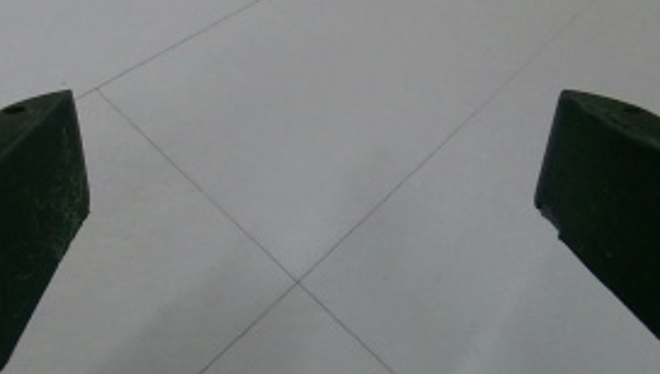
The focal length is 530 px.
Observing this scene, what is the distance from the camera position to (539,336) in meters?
0.142

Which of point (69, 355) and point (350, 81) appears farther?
point (350, 81)

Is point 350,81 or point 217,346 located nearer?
point 217,346

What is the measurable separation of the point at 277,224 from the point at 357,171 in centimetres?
3.1

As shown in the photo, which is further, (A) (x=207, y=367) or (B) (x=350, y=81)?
(B) (x=350, y=81)

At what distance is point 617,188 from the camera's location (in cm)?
8.3

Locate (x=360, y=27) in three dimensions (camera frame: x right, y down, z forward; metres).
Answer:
(0.011, -0.061, 0.200)

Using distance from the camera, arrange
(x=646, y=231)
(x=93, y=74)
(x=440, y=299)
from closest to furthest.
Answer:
(x=646, y=231), (x=440, y=299), (x=93, y=74)

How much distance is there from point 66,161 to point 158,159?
0.211 feet

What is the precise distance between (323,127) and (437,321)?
68 mm

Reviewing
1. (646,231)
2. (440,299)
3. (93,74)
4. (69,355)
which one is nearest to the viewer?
(646,231)

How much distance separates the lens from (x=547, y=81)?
0.201 m

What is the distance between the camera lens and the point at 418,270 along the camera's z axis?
146 millimetres

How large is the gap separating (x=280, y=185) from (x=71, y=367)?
0.233 feet

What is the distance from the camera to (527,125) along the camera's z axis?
0.186m

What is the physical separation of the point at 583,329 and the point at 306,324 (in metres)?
0.073

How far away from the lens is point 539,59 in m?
0.208

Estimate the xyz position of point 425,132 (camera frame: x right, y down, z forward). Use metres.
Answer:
(0.031, -0.018, 0.175)

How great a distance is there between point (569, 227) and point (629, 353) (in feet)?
0.239

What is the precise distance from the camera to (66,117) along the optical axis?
8.5 cm

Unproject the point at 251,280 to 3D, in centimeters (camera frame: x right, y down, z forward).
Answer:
(-2.1, 2.4, 13.7)

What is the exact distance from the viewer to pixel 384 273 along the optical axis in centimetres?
14.4

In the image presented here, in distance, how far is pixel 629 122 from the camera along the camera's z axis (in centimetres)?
8.4
